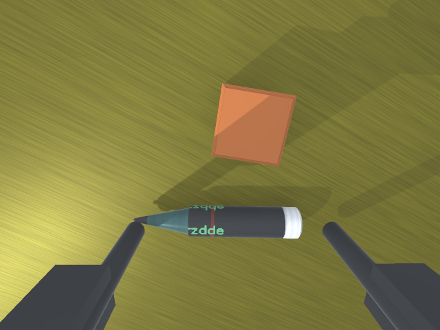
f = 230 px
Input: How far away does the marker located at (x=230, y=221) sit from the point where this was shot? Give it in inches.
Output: 4.5 inches.
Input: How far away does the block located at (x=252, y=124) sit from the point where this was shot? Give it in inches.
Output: 3.4 inches.
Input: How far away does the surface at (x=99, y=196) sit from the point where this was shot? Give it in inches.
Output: 5.0 inches.
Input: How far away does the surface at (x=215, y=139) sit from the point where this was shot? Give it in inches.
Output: 3.5 inches.
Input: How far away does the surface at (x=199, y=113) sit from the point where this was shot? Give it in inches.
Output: 4.4 inches.
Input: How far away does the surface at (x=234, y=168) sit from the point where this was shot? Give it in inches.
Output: 4.8 inches.
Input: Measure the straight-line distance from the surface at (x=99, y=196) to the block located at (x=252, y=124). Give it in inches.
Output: 3.7 inches.
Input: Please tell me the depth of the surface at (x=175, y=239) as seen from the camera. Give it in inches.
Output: 5.3 inches.
